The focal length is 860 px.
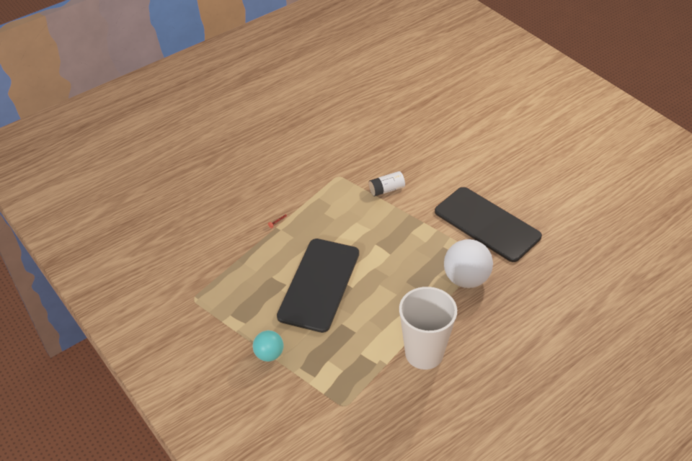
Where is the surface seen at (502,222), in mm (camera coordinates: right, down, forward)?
(231, -12, 1272)

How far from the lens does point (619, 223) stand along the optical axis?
1.277m

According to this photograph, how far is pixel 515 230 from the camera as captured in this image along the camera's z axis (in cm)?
126.1

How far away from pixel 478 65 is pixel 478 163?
26.1cm

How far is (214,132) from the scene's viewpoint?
4.704 feet

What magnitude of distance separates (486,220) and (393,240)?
0.468 ft

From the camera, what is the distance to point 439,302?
3.567 ft

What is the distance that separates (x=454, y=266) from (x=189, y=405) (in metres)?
0.391

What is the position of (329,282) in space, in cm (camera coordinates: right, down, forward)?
(-2.4, 7.2, 119.9)

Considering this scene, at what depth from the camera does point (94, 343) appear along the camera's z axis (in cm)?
115.3

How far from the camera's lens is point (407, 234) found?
1.269m

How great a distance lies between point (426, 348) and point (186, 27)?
819 millimetres

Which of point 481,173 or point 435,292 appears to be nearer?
point 435,292

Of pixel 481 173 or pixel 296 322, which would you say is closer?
pixel 296 322

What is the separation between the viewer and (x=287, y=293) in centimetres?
118.7

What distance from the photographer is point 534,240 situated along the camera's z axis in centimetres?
124.6

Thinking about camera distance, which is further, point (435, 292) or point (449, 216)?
point (449, 216)
